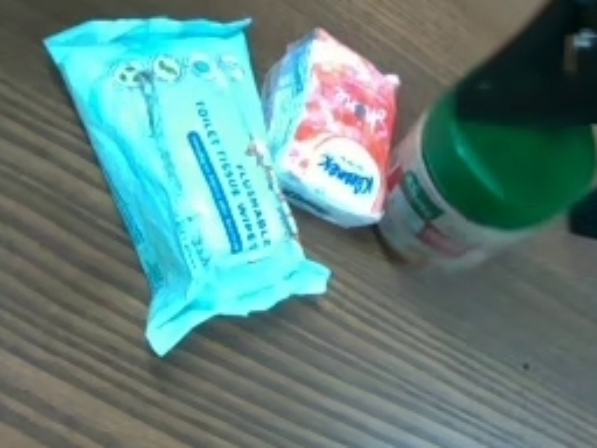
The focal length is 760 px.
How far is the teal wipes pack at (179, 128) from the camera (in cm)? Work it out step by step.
Actual size: about 12.0 cm
Endpoints: (142, 18), (244, 314)
Apparent size = sqrt((244 - 142)^2 + (314 - 18)^2) = 313 px
Distance from the camera = focal length * actual size / apparent size = 760 * 12.0 / 313 = 29.1 cm
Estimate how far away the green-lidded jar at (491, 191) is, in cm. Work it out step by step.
Actual size: about 7.1 cm
Endpoints: (393, 165), (564, 212)
Apparent size = sqrt((564 - 393)^2 + (212 - 165)^2) = 177 px
Distance from the camera = focal length * actual size / apparent size = 760 * 7.1 / 177 = 30.5 cm
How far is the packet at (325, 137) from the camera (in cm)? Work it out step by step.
Actual size: about 7.5 cm
Endpoints: (315, 213), (338, 42)
Apparent size = sqrt((338 - 315)^2 + (213 - 42)^2) = 173 px
Distance from the camera = focal length * actual size / apparent size = 760 * 7.5 / 173 = 32.9 cm
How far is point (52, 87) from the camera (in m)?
0.29
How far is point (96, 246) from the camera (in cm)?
28.5
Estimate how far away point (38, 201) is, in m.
0.28
